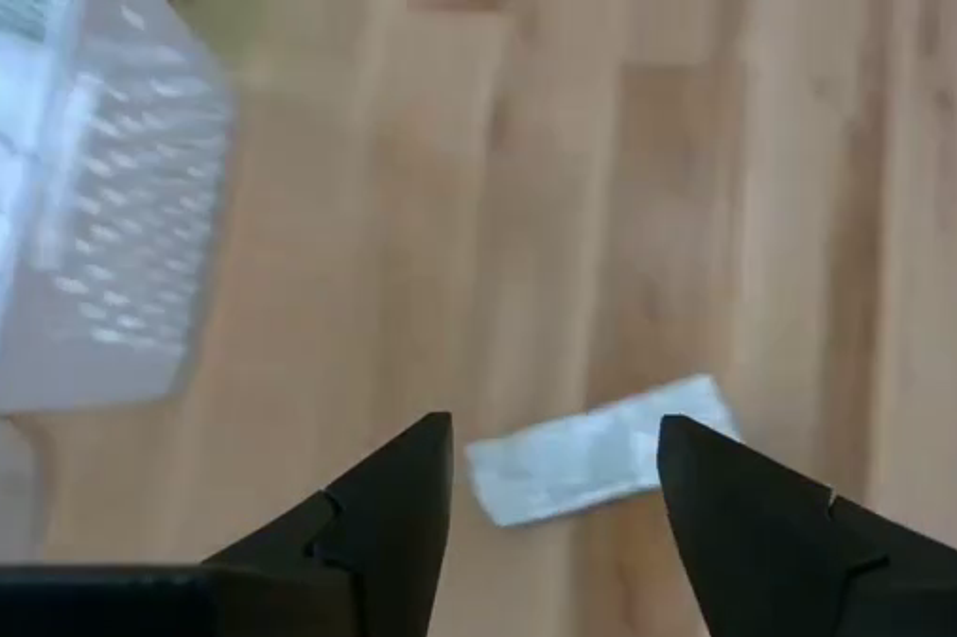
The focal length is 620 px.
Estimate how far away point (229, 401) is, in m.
0.216
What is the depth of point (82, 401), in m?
0.179
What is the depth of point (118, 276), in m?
0.175
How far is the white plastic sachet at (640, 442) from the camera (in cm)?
19.5
